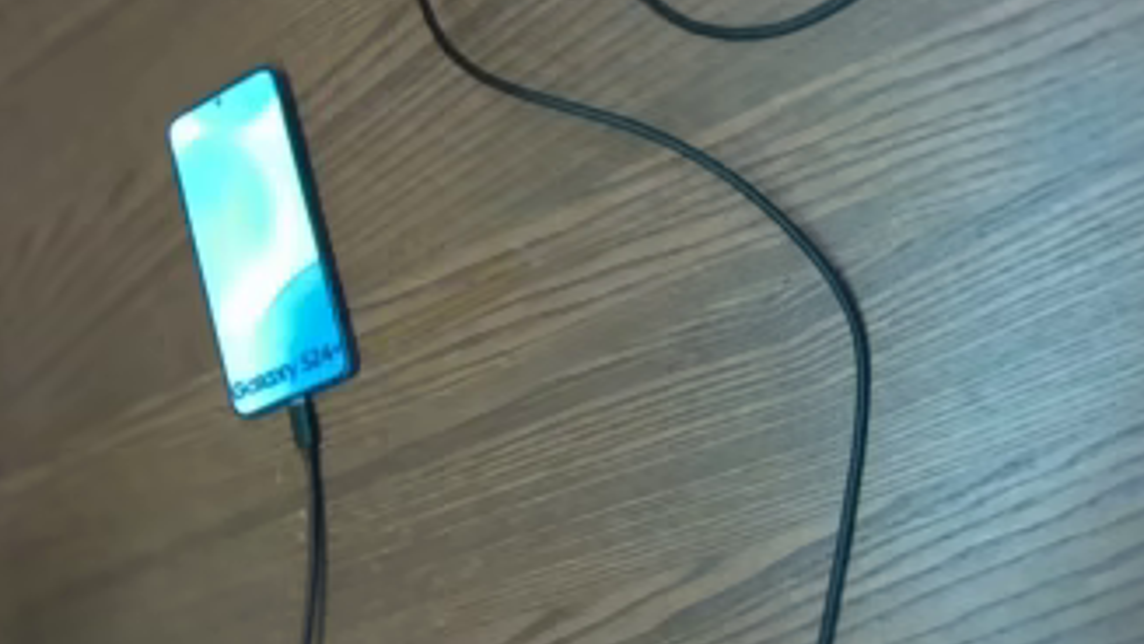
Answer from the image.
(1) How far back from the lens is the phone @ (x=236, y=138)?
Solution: 21.8 in, roughly.
